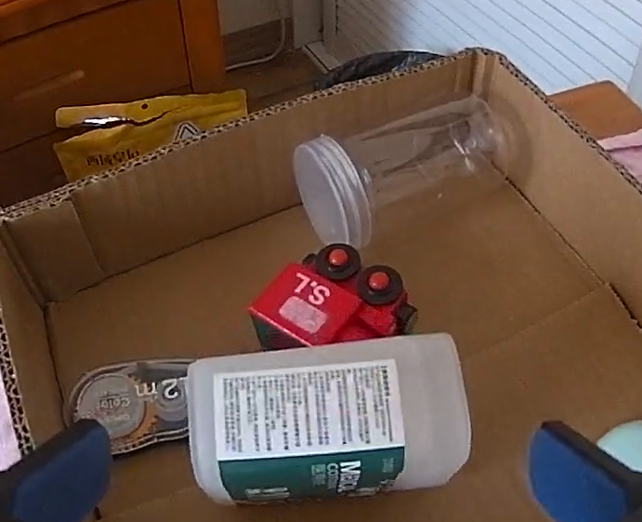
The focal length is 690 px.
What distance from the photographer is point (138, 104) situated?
834mm

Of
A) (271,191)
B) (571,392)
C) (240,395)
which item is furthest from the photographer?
(271,191)

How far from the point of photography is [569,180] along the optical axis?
30.3 centimetres

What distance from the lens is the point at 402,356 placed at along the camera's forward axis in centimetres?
20.7

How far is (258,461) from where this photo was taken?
0.19 meters

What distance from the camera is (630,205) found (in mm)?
268

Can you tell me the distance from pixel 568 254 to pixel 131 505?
22.5 cm

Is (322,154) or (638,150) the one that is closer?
(322,154)

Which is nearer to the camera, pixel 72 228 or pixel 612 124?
pixel 72 228

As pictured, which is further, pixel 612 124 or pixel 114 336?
pixel 612 124

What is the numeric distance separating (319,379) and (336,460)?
2.5cm

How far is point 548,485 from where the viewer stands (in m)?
0.12

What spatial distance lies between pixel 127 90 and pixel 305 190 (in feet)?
2.02

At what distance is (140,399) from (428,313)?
128mm

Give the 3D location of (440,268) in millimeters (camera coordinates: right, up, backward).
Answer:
(55, -3, -316)

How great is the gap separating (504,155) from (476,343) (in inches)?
4.26

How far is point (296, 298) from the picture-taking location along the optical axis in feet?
0.90

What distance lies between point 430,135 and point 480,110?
0.03 metres

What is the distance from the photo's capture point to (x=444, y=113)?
12.38 inches

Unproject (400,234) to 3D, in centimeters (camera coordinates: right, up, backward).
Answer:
(3.8, 1.2, -32.9)

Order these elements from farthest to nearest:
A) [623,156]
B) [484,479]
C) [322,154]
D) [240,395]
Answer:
[623,156] > [322,154] > [484,479] > [240,395]

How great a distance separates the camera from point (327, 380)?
203 mm

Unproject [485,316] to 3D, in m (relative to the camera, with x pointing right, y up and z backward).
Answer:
(0.072, -0.024, -0.298)
